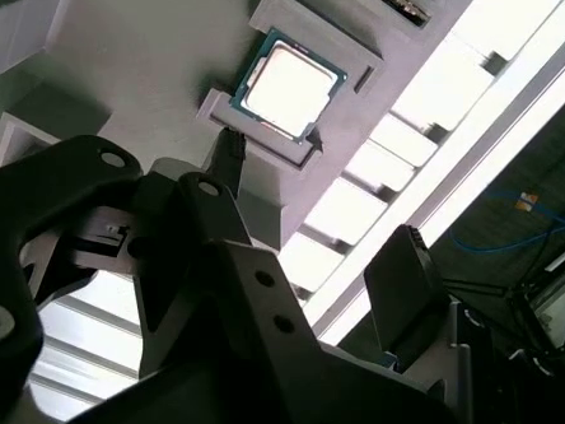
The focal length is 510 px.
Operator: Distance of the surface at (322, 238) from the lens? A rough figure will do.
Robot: around 28 centimeters
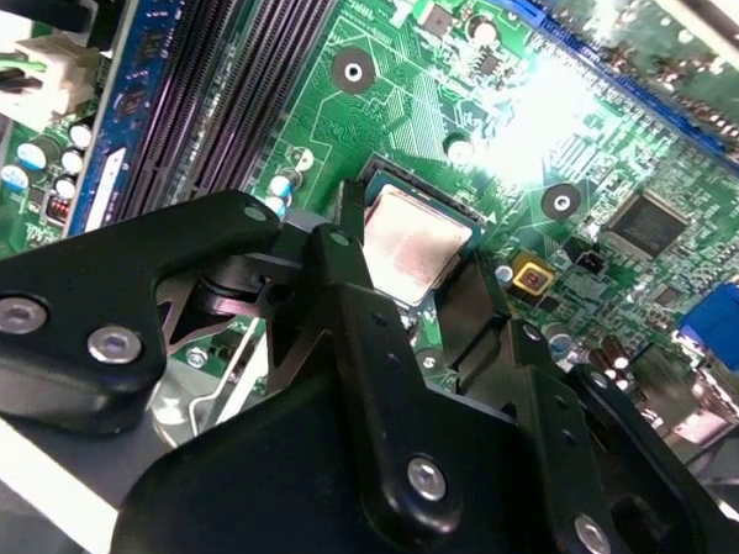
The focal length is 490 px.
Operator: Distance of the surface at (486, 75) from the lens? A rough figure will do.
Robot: around 13 centimeters
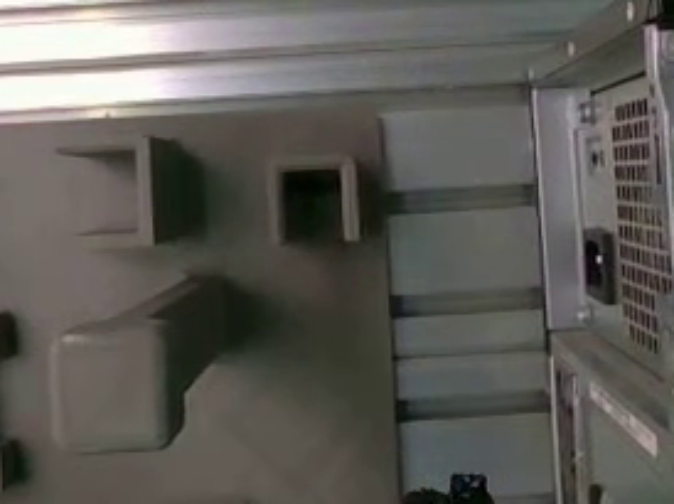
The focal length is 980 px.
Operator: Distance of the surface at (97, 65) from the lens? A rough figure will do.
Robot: around 38 centimeters
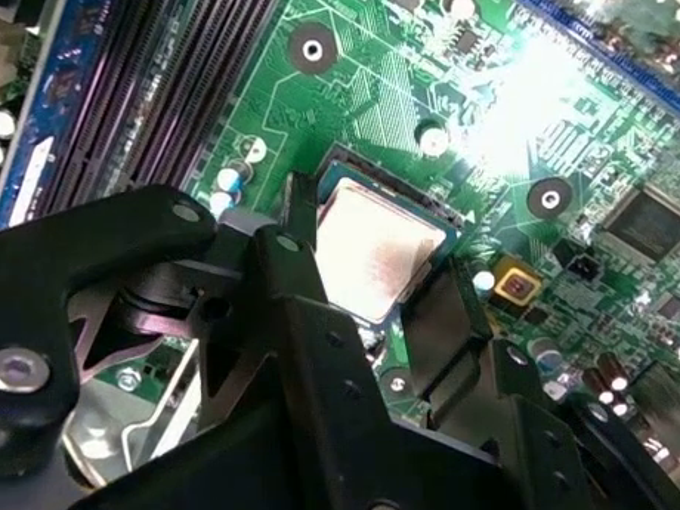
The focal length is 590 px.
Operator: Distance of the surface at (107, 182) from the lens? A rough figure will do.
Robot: around 15 centimeters
